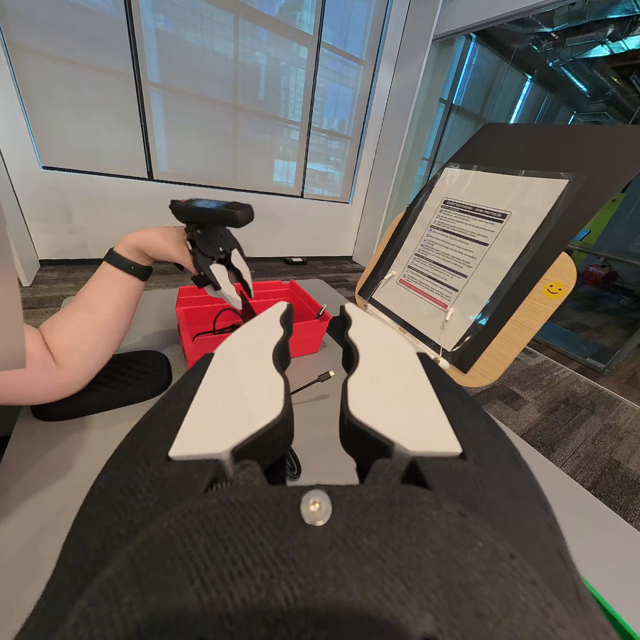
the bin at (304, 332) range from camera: 572 millimetres.
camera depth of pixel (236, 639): 37 millimetres.
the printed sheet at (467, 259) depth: 449 millimetres.
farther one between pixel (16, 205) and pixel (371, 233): Pixel (371, 233).
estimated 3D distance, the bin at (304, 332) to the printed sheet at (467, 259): 331 millimetres.
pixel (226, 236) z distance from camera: 447 millimetres.
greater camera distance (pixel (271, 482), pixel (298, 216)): Pixel (298, 216).
